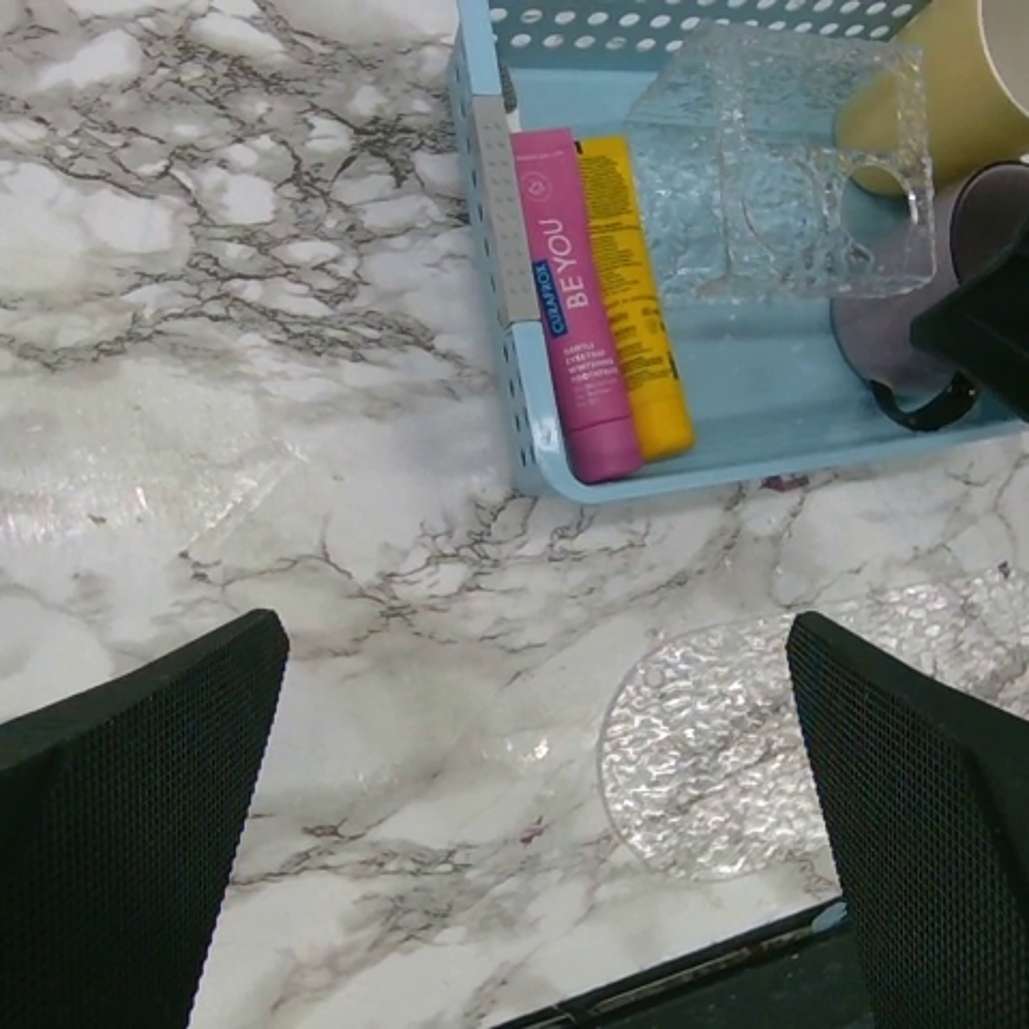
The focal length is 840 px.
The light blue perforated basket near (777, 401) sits 41.4cm from the camera.
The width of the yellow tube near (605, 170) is 2.4cm.
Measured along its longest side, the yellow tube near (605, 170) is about 14.9cm.
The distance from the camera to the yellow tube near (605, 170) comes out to 37.9cm.
